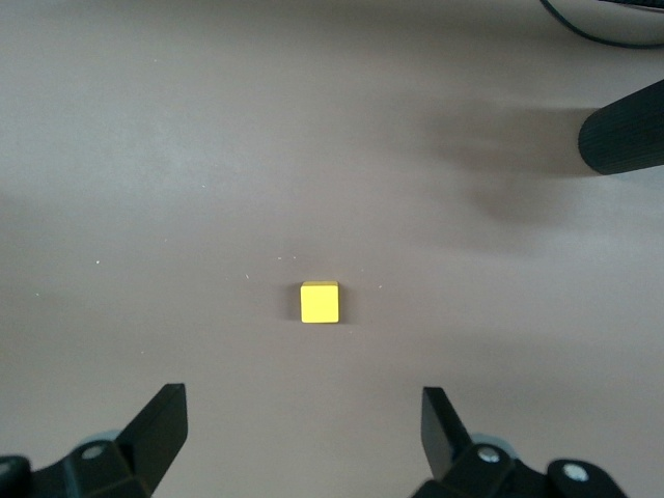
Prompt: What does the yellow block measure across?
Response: 50 millimetres

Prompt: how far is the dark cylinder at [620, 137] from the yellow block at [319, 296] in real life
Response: 416 millimetres

